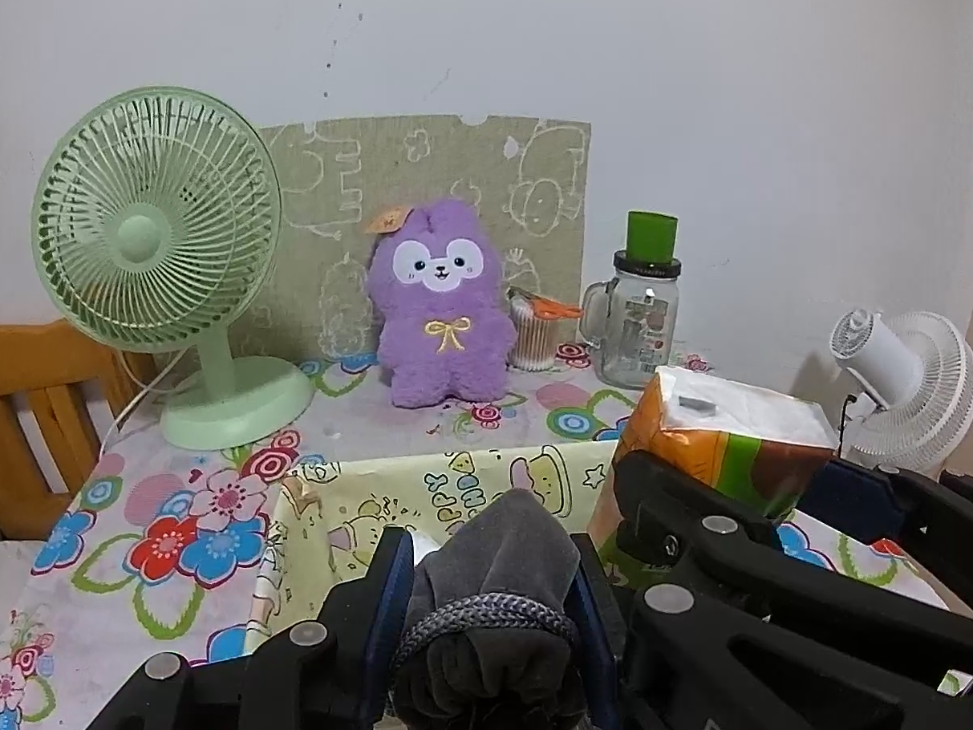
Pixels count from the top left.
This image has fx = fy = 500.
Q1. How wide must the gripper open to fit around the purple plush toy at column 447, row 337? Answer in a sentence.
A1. The purple plush toy at column 447, row 337 has a width of 11.9 cm.

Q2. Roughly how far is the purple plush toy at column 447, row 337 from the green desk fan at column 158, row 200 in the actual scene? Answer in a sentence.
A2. The real-world distance between the purple plush toy at column 447, row 337 and the green desk fan at column 158, row 200 is approximately 28.8 cm.

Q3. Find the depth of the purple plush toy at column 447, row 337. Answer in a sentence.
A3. Looking through the camera, the purple plush toy at column 447, row 337 is about 46.6 cm away.

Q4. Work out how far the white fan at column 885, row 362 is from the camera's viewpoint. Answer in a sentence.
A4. The white fan at column 885, row 362 sits 54.5 cm from the camera.

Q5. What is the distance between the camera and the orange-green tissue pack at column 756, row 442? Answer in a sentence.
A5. The image puts the orange-green tissue pack at column 756, row 442 at a depth of 10.5 cm.

